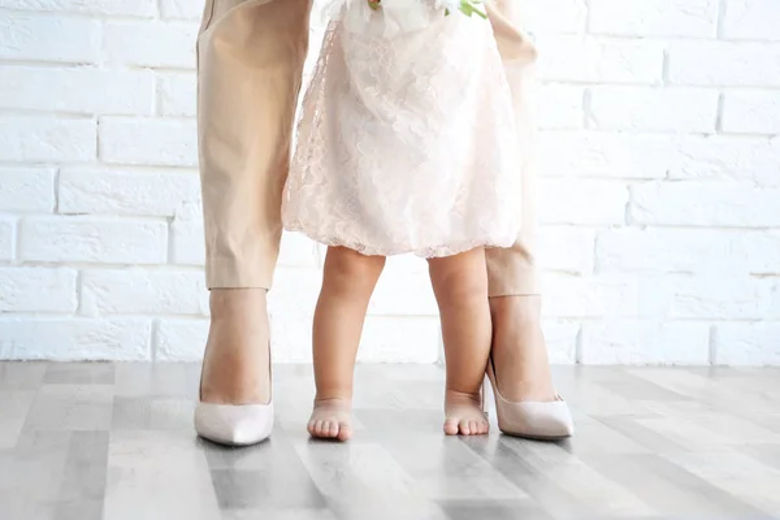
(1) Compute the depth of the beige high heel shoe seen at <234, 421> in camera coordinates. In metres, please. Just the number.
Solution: 1.9
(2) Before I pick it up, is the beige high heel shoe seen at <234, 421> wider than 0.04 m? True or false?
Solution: true
